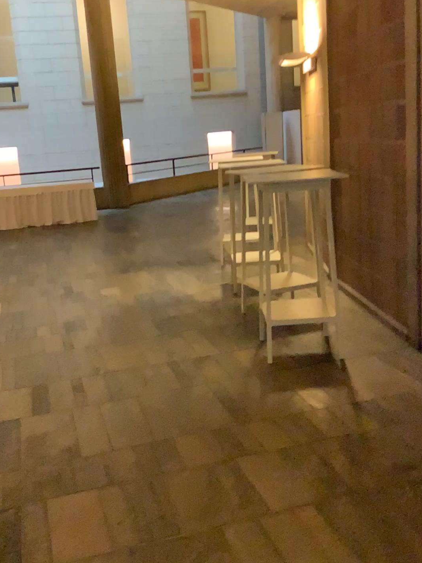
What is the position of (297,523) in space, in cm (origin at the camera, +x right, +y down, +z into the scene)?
(33, 92, 244)

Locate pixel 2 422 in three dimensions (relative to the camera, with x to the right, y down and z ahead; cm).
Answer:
(-114, 77, 345)

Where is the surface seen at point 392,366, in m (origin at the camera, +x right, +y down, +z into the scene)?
(1.10, 0.51, 3.90)

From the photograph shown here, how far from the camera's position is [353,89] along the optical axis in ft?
16.1

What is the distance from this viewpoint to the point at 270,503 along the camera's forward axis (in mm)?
2591

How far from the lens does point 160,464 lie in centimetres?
294

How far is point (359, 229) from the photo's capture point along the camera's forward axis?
500 centimetres

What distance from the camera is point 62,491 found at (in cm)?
276

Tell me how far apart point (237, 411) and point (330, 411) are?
486 millimetres

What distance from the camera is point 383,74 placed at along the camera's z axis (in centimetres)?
429

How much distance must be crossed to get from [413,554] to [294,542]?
0.41 m

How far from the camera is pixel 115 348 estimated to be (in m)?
4.57

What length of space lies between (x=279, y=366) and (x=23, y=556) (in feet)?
6.78

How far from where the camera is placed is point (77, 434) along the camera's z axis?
327 cm

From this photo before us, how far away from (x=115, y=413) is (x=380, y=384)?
150 centimetres

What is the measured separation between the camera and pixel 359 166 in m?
4.87
